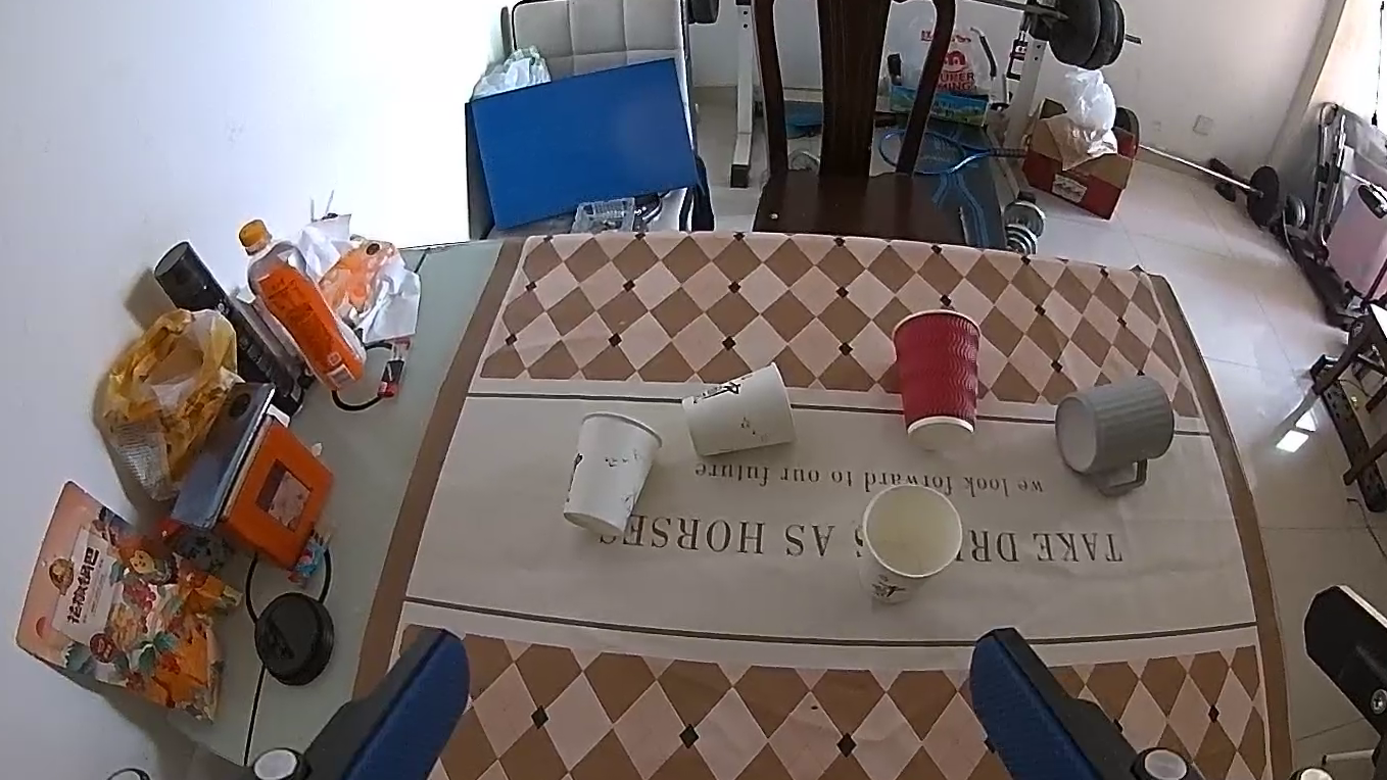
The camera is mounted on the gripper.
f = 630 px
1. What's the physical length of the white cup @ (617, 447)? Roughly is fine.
It's about 101 mm long.
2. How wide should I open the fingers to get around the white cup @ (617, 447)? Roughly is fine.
It measures about 63 mm.
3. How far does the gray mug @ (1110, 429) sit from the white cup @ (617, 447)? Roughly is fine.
I'd say 449 mm.
